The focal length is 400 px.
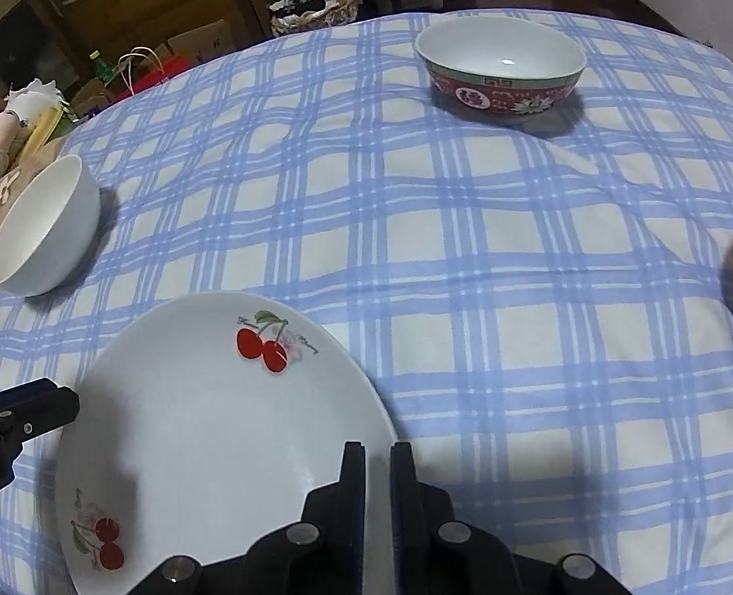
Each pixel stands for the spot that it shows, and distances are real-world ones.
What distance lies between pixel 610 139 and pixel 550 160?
0.208ft

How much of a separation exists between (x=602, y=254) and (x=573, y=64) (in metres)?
0.14

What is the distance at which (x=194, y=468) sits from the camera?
16.9 centimetres

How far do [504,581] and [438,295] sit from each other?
0.15 m

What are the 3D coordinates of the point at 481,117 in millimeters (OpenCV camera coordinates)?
(74, -122, 243)

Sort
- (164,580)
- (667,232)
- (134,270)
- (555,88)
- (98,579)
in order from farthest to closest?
(134,270) > (555,88) > (667,232) > (98,579) > (164,580)

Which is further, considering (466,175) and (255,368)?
(466,175)

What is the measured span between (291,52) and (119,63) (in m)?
0.86

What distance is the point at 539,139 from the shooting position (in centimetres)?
22.3

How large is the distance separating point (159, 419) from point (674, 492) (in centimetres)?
25.4

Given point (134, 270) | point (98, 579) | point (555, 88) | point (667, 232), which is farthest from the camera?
point (134, 270)

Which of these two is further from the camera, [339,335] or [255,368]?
[339,335]

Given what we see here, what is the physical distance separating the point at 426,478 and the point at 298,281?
0.400ft

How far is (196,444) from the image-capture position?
0.17 meters

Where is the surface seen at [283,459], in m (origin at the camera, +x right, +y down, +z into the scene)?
(-0.035, 0.067, 0.158)

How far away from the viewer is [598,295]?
0.17m

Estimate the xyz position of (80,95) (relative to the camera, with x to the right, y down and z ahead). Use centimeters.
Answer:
(-89.3, -67.8, 91.5)

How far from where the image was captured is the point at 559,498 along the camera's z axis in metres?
0.14

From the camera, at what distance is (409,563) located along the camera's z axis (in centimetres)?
6.7

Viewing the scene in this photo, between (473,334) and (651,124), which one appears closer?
(473,334)

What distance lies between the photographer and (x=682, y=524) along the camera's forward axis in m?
0.12

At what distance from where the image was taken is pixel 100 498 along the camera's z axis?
159mm

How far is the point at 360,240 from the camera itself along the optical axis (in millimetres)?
217
